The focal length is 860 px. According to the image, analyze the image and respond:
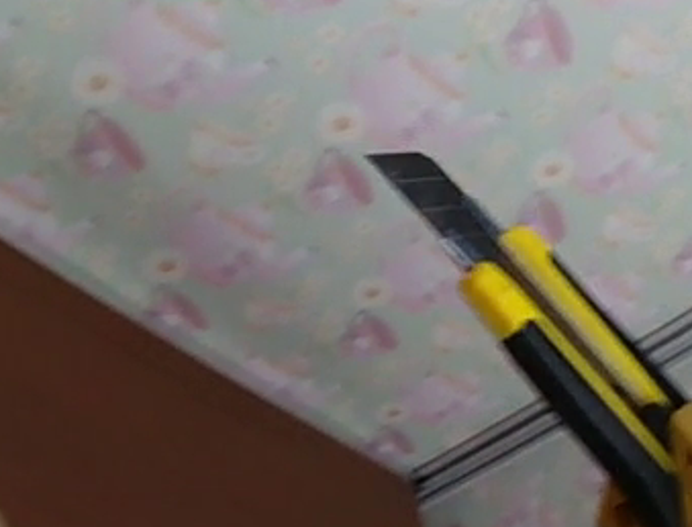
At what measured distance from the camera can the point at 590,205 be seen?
76.2 centimetres

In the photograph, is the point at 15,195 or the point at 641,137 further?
the point at 641,137

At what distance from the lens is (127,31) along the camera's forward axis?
22.89 inches

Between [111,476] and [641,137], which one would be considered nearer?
[111,476]

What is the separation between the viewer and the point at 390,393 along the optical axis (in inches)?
35.64

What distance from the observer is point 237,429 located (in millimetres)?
745

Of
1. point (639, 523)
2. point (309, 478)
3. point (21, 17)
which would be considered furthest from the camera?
point (309, 478)

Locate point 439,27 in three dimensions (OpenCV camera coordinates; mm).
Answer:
(67, -175, 619)

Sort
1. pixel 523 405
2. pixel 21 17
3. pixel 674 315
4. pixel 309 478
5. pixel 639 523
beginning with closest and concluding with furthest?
1. pixel 639 523
2. pixel 21 17
3. pixel 309 478
4. pixel 674 315
5. pixel 523 405

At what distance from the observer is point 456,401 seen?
0.931 metres

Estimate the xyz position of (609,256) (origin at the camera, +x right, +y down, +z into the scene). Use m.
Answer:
(0.255, -0.009, 0.814)

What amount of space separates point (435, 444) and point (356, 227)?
1.159ft

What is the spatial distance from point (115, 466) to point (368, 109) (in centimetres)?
32.8

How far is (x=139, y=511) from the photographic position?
0.592m

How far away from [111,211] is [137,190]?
0.101 ft

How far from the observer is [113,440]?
0.615m

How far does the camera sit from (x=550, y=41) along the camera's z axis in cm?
64.0

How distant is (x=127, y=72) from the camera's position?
60.6cm

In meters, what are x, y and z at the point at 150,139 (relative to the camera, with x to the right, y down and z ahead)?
(-0.151, -0.096, 0.649)

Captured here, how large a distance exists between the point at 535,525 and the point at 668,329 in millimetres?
261

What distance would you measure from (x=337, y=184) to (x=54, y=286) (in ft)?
0.799

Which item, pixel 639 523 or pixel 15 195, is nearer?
pixel 639 523

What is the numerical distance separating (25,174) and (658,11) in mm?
515
